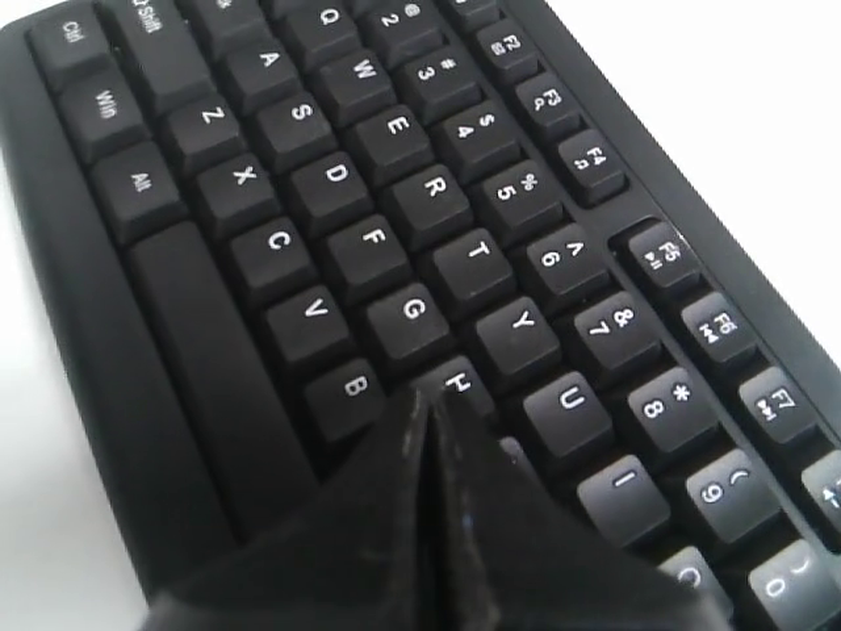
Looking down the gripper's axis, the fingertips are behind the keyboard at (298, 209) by 4.5 cm.
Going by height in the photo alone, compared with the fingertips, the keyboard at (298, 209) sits higher.
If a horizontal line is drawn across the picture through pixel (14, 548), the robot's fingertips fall above it.
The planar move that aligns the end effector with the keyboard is 2.9 cm left and 3.9 cm up.
